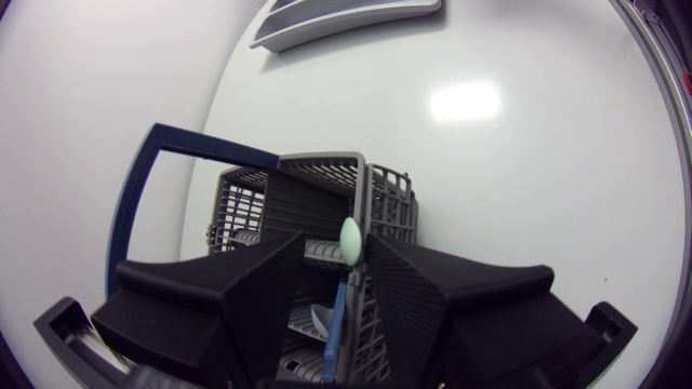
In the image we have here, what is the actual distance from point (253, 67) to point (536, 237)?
57.5 cm

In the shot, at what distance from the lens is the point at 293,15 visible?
0.404 meters

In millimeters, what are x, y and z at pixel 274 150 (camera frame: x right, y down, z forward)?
(-93, -38, 361)

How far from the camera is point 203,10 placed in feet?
1.767

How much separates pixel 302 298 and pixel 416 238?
4.51 inches

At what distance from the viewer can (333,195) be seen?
0.214 m

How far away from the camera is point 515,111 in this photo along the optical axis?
183 millimetres

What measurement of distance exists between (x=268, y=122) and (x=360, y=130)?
0.600 ft

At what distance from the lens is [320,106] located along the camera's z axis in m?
0.330

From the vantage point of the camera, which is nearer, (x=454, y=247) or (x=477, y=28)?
(x=454, y=247)

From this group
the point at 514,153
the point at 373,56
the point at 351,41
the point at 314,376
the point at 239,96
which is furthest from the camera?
the point at 239,96

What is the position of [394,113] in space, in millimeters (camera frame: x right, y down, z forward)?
(64, -69, 260)

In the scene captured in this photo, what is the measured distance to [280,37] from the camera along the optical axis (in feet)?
1.212

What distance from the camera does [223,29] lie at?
61.1 cm

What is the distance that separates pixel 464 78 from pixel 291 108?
9.92 inches

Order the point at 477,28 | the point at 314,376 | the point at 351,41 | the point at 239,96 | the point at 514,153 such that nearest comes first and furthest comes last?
the point at 314,376 → the point at 514,153 → the point at 477,28 → the point at 351,41 → the point at 239,96

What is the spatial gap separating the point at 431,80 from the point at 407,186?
0.476 ft

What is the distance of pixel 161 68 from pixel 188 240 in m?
0.433

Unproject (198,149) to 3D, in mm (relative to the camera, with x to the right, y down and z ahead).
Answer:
(-71, -14, 113)

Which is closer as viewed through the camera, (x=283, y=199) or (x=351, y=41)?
(x=283, y=199)

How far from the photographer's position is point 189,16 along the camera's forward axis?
0.505 meters

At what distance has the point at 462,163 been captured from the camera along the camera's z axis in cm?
20.5

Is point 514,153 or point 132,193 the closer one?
point 132,193
